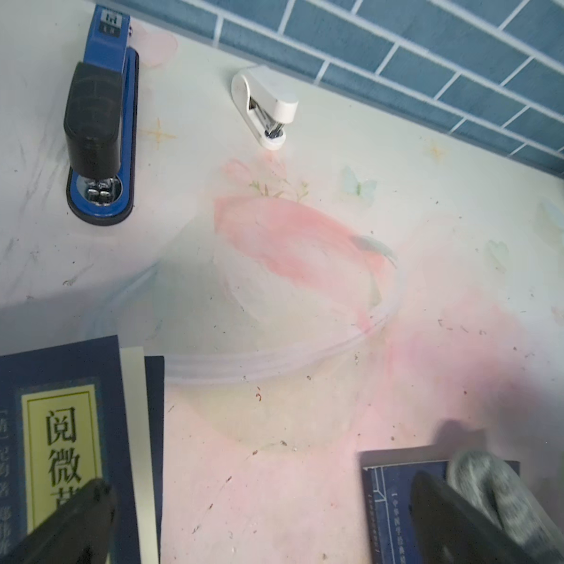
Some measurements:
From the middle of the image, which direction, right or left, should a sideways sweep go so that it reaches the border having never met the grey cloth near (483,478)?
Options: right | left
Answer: left
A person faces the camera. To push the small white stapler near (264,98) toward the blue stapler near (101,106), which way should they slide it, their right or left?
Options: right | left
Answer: right
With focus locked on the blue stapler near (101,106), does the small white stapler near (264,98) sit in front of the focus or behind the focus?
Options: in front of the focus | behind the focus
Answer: behind the focus
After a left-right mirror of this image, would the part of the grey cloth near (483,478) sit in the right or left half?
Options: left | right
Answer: left
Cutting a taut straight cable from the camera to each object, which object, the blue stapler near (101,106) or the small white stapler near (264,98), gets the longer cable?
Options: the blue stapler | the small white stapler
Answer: the small white stapler
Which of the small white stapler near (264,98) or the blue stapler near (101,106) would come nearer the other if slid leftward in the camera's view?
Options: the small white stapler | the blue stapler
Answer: the small white stapler
